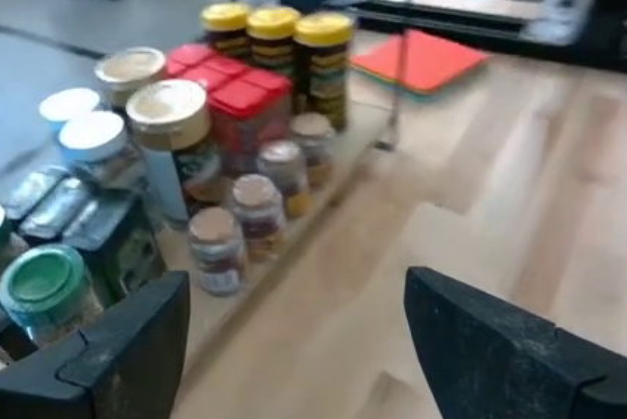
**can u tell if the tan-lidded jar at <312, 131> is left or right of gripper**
Right for the tan-lidded jar at <312, 131>.

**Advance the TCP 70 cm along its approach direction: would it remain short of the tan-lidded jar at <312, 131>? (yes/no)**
no

